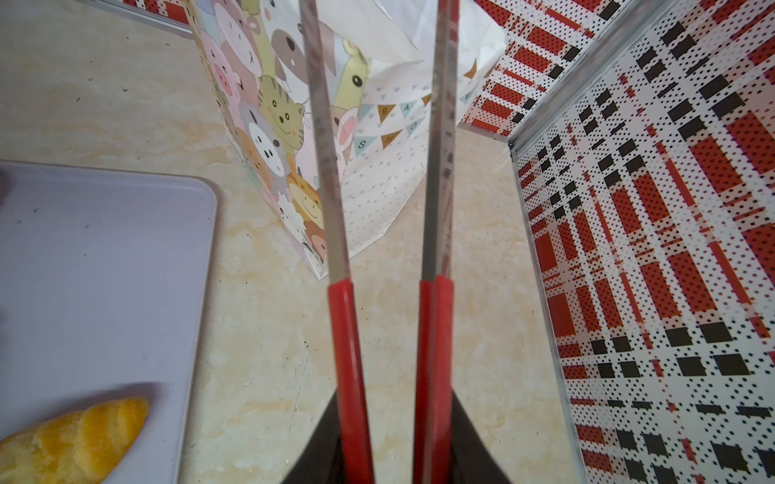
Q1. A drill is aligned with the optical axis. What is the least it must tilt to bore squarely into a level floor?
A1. 31 degrees.

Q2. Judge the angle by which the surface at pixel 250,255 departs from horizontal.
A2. 0 degrees.

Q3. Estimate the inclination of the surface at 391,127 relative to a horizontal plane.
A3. 89 degrees.

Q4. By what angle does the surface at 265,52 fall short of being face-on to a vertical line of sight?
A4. 87 degrees.

